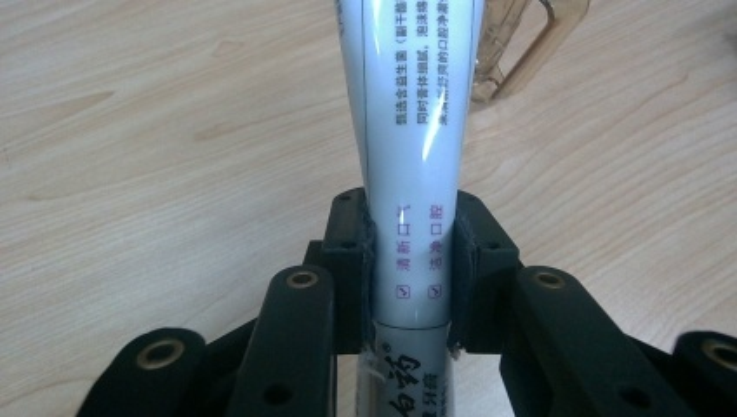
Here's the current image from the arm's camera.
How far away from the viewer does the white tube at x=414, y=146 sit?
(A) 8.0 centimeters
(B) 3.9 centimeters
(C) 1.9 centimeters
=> (A)
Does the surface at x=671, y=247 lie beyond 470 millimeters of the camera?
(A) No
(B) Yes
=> (A)
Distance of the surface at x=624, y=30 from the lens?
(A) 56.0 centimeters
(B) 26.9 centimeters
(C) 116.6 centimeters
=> (B)
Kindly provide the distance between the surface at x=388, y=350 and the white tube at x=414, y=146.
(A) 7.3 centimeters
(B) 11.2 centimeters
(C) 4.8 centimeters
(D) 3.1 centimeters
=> (C)
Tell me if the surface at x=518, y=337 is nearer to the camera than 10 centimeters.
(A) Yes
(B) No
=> (A)
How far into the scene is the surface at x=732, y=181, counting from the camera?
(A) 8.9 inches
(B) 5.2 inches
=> (A)
